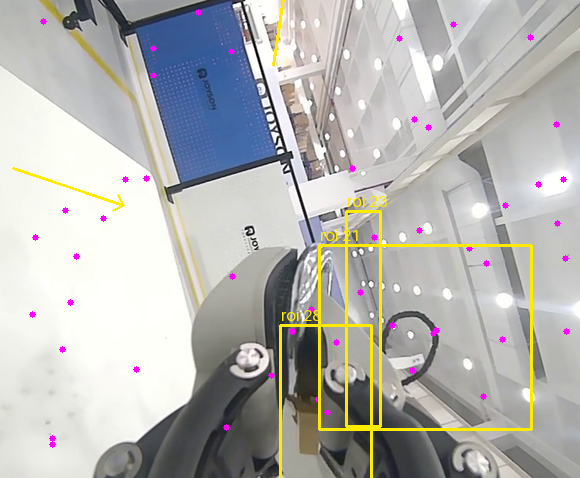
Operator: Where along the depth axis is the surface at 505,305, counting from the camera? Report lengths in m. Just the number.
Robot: 5.80
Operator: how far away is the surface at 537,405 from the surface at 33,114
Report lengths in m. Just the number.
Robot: 7.30
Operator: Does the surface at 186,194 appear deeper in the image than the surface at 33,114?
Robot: Yes.
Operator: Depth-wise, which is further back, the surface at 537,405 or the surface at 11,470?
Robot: surface at 537,405
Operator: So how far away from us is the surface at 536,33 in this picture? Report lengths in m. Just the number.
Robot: 4.26
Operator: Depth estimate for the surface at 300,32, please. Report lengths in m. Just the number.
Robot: 7.43
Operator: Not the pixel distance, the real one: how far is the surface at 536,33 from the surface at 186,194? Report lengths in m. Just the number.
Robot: 4.39
